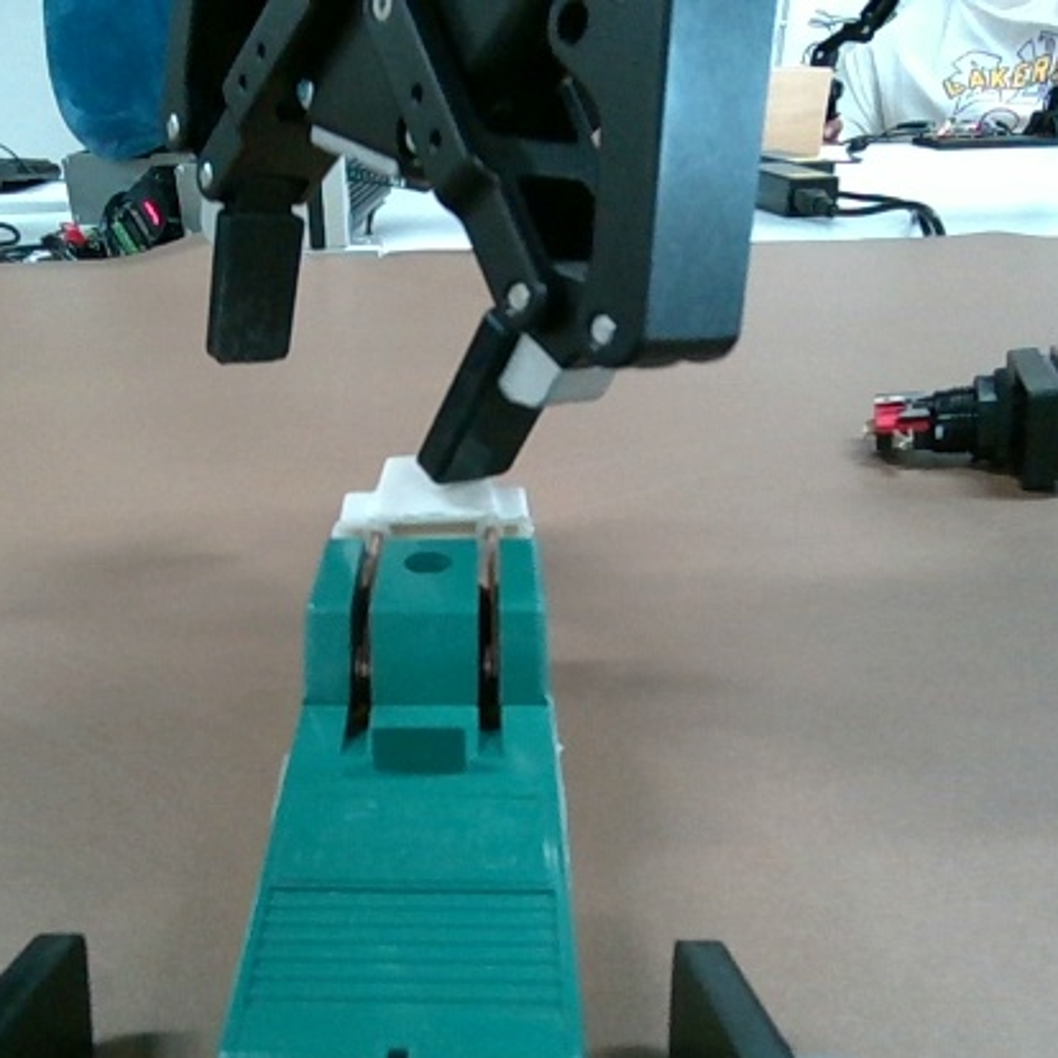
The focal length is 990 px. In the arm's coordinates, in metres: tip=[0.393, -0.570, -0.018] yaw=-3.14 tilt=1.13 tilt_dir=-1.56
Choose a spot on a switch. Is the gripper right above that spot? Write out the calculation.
Switch: at (415, 895)
Going straight down, the gripper lands at: (380, 998)
Error right in the picture ~ 0.007 m
Error up in the picture ~ -0.016 m (as if seen from straight overhead; perspective puts the point's pixel above the landing spot)
Picture right, in the arm's axes = (cos(yaw), sin(yaw)) = (cos(-3.14), sin(-3.14)) = (-1.000, -0.002)
Picture up, in the arm's axes = (-sin(yaw), cos(yaw)) = (0.002, -1.000)
Move = error right * picture right + error up * picture up = 0.007 * (-1.000, -0.002) + (-0.016) * (0.002, -1.000) = (-0.007, 0.016) m
New position = tip + move = (0.393, -0.570) + (-0.007, 0.016) = (0.386, -0.554) m
Distance to move = sqrt((-0.007)**2 + 0.016**2) = 0.017 m
Lined up (within 0.02 m)? 0.017 < 0.02, so yes
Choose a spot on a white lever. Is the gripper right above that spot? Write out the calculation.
White lever: at (435, 494)
Going straight down, the gripper lands at: (380, 998)
Error right in the picture ~ 0.010 m
Error up in the picture ~ 0.084 m
Picture right, in the arm's axes = (cos(yaw), sin(yaw)) = (cos(-3.14), sin(-3.14)) = (-1.000, -0.002)
Picture up, in the arm's axes = (-sin(yaw), cos(yaw)) = (0.002, -1.000)
Move = error right * picture right + error up * picture up = 0.010 * (-1.000, -0.002) + 0.084 * (0.002, -1.000) = (-0.010, -0.084) m
New position = tip + move = (0.393, -0.570) + (-0.010, -0.084) = (0.383, -0.654) m
Distance to move = sqrt((-0.010)**2 + (-0.084)**2) = 0.085 m
Lined up (within 0.02 m)? 0.085 >= 0.02, so no
